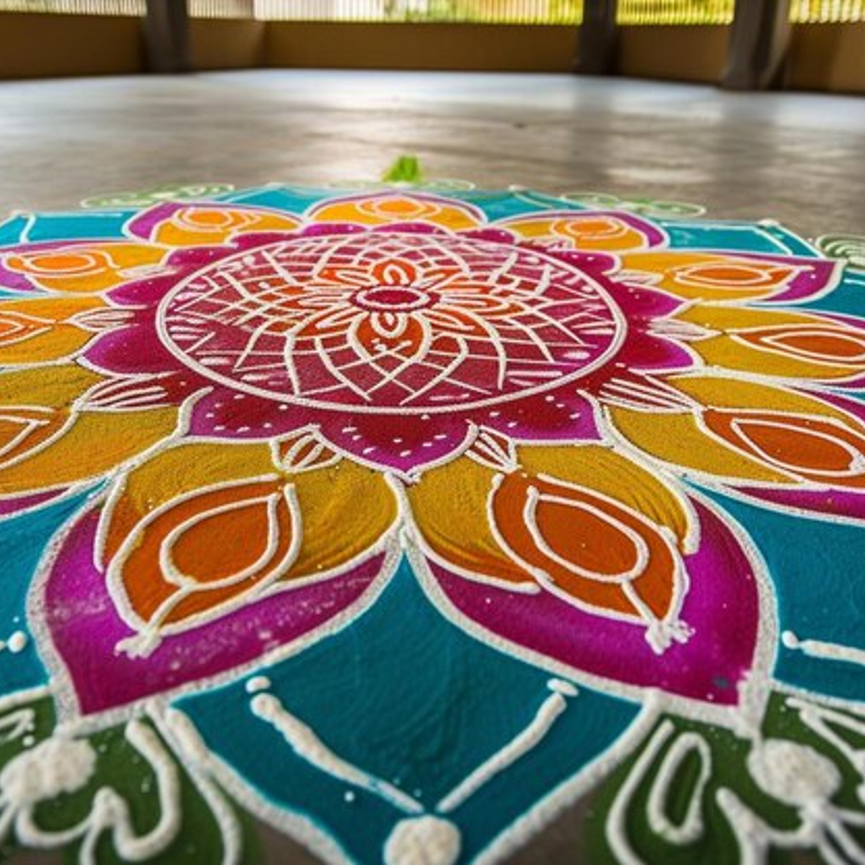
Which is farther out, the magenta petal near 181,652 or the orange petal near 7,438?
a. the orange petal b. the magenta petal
a.
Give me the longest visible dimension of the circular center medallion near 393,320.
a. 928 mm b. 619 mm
b.
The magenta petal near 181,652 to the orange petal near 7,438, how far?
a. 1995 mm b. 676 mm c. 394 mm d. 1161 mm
c.
